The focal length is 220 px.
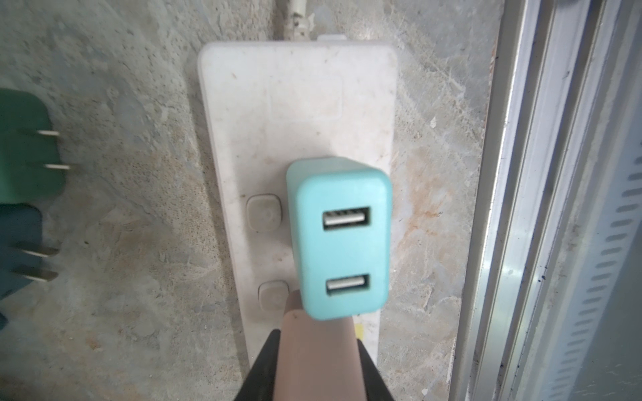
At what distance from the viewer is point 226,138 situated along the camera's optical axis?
0.289 ft

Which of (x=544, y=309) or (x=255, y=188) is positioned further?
(x=544, y=309)

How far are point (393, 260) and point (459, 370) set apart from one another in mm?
137

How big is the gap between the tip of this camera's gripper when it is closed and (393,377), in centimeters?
14.8

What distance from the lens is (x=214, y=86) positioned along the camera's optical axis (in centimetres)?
8.2

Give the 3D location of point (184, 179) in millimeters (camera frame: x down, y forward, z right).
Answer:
(-17, 120, -67)

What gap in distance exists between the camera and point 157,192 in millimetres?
120

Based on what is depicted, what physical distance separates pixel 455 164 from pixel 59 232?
0.749 ft

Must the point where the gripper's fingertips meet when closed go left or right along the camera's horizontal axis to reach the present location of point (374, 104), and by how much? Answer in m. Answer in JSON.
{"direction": "right", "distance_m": 0.027}

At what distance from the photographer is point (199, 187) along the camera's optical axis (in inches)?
4.80

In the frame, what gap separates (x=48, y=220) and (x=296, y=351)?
0.476ft

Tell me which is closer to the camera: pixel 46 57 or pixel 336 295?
pixel 336 295

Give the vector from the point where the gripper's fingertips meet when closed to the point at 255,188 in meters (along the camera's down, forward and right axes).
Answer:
(-0.061, 0.002, -0.023)

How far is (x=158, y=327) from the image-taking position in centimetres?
14.5

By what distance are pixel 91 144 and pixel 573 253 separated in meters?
0.315

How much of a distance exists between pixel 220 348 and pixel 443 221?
174mm

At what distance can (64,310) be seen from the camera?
0.133 metres

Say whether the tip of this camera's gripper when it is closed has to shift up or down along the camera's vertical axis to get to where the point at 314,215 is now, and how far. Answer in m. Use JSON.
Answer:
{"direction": "up", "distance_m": 0.050}

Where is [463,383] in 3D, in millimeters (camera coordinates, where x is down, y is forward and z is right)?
(148, 209, 144)

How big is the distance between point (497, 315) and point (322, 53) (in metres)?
0.226

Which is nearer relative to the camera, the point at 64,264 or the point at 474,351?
the point at 64,264

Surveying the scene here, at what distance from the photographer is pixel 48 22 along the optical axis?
9.3 cm

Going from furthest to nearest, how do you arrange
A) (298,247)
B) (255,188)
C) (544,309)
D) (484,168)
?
(544,309) > (484,168) > (255,188) > (298,247)

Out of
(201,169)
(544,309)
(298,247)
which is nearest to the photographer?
(298,247)

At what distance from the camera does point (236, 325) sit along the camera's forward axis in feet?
0.502

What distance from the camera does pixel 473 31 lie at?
0.118m

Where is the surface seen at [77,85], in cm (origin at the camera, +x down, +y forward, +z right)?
(-5.4, 10.1, -10.5)
